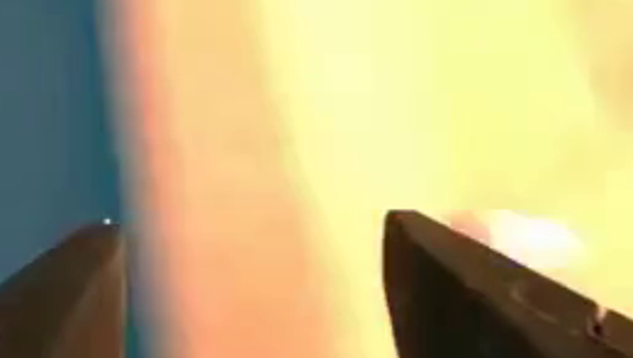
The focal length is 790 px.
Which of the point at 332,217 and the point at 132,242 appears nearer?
the point at 132,242

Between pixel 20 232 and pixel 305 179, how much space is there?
0.314 feet

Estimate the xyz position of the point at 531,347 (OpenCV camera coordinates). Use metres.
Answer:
(0.018, 0.014, 0.074)

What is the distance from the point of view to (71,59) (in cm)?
25.4

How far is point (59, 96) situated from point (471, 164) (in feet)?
0.472

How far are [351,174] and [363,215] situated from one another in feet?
0.047

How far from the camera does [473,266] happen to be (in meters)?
0.090

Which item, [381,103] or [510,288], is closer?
[510,288]

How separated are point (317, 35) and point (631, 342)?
0.712 feet

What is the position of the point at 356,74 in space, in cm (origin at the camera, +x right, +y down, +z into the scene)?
(1.3, -3.7, 28.1)

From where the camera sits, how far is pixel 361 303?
0.882ft

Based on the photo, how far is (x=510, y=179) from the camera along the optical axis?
291 mm

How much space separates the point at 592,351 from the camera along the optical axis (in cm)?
7.2

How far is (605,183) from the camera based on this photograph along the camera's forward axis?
301 mm

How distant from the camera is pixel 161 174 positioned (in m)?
0.257

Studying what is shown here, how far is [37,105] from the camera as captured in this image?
24.9 cm

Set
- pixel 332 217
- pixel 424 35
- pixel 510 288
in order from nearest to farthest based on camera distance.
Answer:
pixel 510 288 < pixel 332 217 < pixel 424 35

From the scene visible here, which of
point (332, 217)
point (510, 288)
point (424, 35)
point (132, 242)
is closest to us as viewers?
point (510, 288)

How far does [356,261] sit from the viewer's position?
0.271 meters

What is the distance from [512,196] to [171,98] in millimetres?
123

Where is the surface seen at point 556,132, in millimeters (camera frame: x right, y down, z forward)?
(84, -17, 299)
